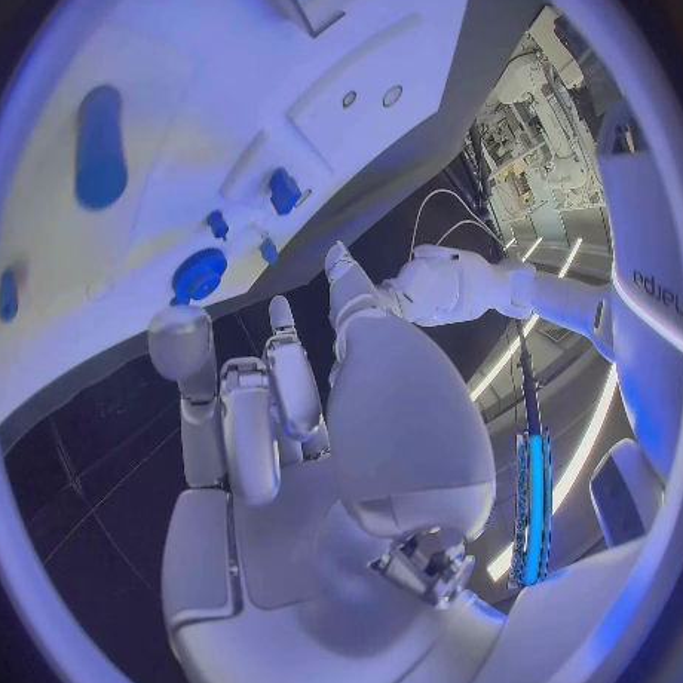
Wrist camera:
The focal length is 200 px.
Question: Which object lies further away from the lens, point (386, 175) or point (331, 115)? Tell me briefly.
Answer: That would be point (386, 175).

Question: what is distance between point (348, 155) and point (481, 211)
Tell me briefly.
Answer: It's about 63.8 cm.

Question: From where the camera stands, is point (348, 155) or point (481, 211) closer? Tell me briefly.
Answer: I'd say point (348, 155).

